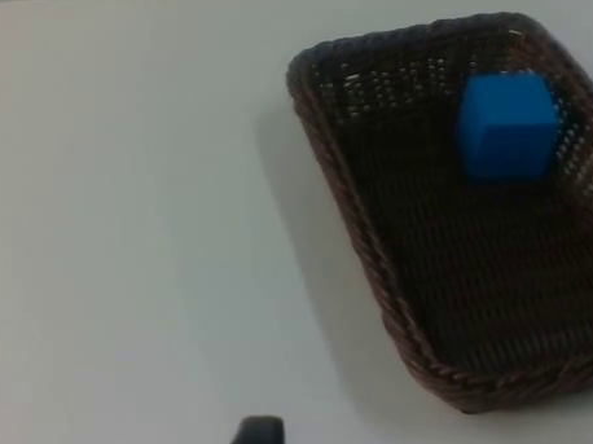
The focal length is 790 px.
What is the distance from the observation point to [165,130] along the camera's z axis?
0.604 metres

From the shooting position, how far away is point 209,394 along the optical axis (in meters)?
0.448

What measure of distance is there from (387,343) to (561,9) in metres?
0.390

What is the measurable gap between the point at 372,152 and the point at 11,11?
14.46 inches

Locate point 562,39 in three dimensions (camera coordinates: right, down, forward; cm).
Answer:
(22.2, -15.2, 67.1)

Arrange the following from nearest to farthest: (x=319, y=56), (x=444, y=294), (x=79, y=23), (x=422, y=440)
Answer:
1. (x=422, y=440)
2. (x=444, y=294)
3. (x=319, y=56)
4. (x=79, y=23)

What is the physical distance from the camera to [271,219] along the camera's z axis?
53.8 centimetres

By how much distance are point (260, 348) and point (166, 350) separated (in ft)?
0.184

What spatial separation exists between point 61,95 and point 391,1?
0.297 m

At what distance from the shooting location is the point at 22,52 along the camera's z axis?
0.676 metres

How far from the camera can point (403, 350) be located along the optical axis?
0.388m

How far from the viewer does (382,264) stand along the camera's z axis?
419mm

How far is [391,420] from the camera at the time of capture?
434 millimetres

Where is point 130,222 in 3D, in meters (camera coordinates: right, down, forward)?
(-0.112, 0.000, 0.540)

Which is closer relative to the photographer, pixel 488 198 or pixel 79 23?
pixel 488 198

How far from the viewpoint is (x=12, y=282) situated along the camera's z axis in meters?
0.506

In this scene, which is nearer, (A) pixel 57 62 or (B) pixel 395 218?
(B) pixel 395 218

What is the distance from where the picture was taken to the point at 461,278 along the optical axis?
488 millimetres

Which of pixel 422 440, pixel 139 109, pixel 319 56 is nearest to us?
pixel 422 440

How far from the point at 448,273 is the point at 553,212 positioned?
8.9cm

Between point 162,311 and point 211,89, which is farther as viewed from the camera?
point 211,89

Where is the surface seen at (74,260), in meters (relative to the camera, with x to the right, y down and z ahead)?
(-0.144, 0.025, 0.517)

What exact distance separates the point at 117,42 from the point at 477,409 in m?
0.451
